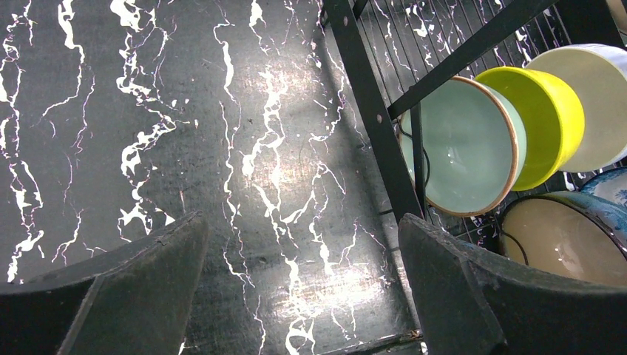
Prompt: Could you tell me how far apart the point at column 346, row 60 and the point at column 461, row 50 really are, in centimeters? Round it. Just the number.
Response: 15

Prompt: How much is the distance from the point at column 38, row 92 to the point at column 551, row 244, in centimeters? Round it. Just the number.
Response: 50

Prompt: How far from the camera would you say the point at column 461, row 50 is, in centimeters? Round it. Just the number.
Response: 18

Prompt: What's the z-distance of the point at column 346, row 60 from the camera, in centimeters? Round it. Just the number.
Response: 31

